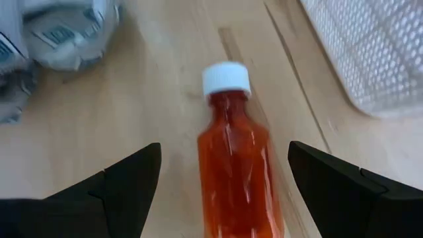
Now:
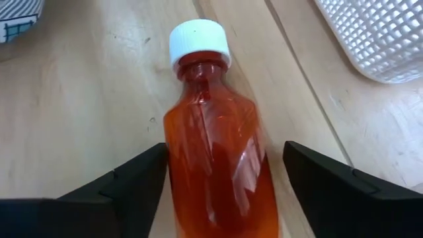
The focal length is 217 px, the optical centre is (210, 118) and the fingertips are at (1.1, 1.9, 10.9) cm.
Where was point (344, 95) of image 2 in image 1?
[340, 122]
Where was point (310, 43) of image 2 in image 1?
[316, 79]
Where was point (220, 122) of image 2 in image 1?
[241, 145]
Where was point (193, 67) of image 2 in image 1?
[222, 100]
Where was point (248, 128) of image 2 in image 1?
[261, 150]
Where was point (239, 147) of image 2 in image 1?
[254, 165]
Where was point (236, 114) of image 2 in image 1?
[253, 139]
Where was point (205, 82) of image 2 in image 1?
[230, 113]
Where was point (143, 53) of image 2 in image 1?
[179, 80]
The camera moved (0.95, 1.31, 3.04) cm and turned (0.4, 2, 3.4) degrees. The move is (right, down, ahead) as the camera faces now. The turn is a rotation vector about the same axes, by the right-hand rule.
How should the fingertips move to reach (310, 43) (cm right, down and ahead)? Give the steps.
Same point in image 1: (316, 79)
Lens distortion: small
Without the rotation = (316, 79) rotated by (-0.4, -2, -3.4) degrees = (304, 75)
Parallax in y = 75 - 43 = 32 px
Pixels from centre = 75 - 118 = -43 px
Depth = (focal length · move down - pixels from centre · move ahead) / parallax = (217 · 1.31 - (-43) · 3.04) / 32 = (284.27 - (-130.72)) / 32 = 414.99 / 32 = 13.0 cm
Right of the camera = (x - centre x) · depth / focal length = (310 - 210) · 13.0 / 217 = 6.0 cm
Down from the camera = (y - centre y) · depth / focal length = (43 - 118) · 13.0 / 217 = -4.5 cm
From the fingertips = (right, down, depth) - fingertips = (6.0, -4.5, 13.0) - (1.1, 1.9, 10.9) = (4.9, -6.4, 2.1) cm
Between the fingers? no
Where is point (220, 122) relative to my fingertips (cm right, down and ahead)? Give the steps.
Same point in image 1: (241, 145)
Lens distortion: small
Without the rotation = (241, 145) rotated by (-0.4, -2, -3.4) degrees = (235, 145)
Parallax in y = 145 - 122 = 23 px
Pixels from centre = 145 - 118 = 27 px
Depth = (focal length · move down - pixels from centre · move ahead) / parallax = (217 · 1.31 - 27 · 3.04) / 23 = (284.27 - 82.08) / 23 = 202.19 / 23 = 8.8 cm
Right of the camera = (x - centre x) · depth / focal length = (220 - 210) · 8.8 / 217 = 0.4 cm
Down from the camera = (y - centre y) · depth / focal length = (122 - 118) · 8.8 / 217 = 0.2 cm
From the fingertips = (right, down, depth) - fingertips = (0.4, 0.2, 8.8) - (1.1, 1.9, 10.9) = (-0.7, -1.7, -2.1) cm
Between the fingers? no
